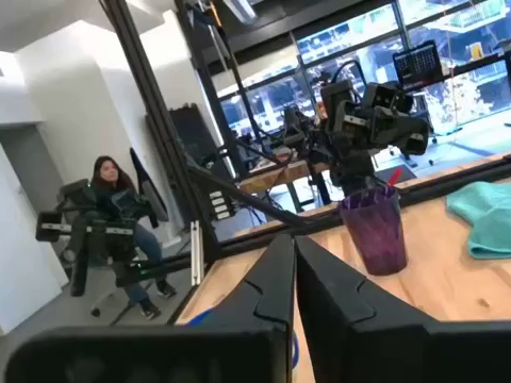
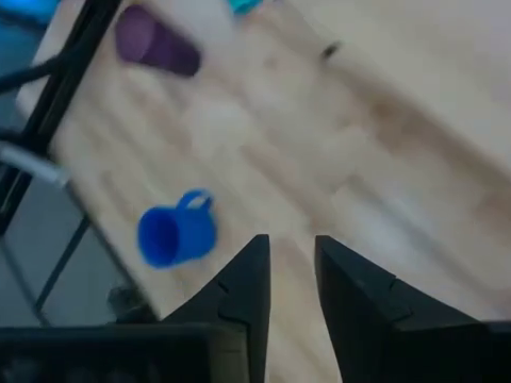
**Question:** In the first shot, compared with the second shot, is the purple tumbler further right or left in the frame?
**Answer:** right

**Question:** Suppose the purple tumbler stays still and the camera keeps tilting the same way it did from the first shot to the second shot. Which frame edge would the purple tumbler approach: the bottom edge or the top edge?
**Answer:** the top edge

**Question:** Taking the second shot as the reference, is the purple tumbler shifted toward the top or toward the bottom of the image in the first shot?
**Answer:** toward the bottom

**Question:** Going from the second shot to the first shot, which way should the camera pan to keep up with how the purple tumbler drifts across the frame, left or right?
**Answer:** right

